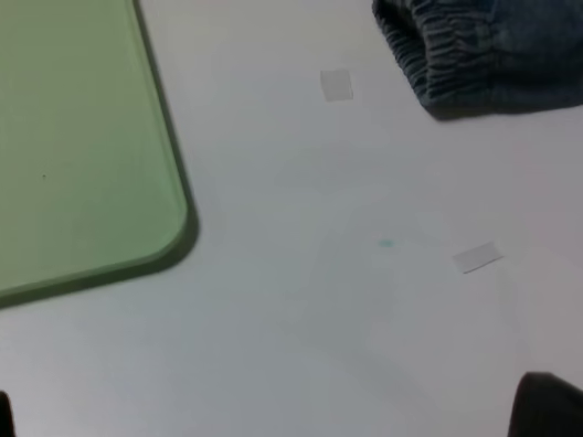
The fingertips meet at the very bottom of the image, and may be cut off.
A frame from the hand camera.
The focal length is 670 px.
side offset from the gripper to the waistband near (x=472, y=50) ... 4.5 inches right
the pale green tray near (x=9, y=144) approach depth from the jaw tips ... 9.1 inches
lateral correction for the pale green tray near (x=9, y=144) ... left
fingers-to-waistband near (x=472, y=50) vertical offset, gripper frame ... 1.7 inches up
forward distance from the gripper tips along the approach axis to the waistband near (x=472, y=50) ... 9.7 inches
